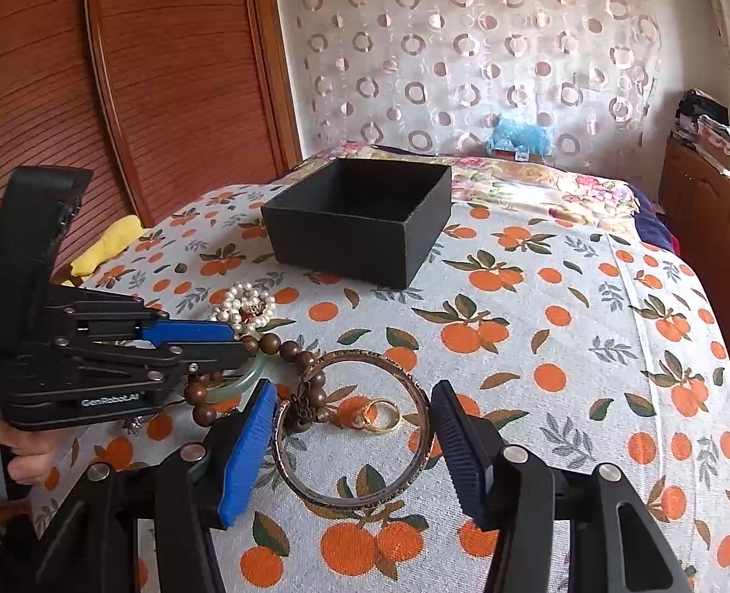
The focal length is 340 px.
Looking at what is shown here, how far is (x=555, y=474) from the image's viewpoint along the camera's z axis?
68 mm

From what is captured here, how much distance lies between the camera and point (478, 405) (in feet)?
0.557

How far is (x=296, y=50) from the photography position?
71.84 inches

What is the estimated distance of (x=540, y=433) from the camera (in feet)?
0.491

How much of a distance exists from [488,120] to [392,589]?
2.157 metres

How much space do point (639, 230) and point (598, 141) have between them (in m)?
1.033

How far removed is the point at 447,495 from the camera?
0.134m

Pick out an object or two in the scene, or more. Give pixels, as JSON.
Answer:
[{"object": "dull patterned metal bangle", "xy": [353, 431]}]

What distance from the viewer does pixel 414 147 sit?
202.5 cm

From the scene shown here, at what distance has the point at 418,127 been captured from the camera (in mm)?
1933

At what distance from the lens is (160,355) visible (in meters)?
0.140

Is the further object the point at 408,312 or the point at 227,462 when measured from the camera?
the point at 408,312

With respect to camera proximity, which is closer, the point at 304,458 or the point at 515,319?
the point at 304,458

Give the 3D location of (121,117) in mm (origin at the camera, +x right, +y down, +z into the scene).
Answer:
(-671, -506, 658)

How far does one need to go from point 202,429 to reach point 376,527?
0.375ft

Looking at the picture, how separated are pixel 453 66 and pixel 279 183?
131.9cm

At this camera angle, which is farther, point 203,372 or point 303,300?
point 303,300

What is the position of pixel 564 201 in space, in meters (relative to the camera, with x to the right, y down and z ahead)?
(0.689, -0.328, 0.986)
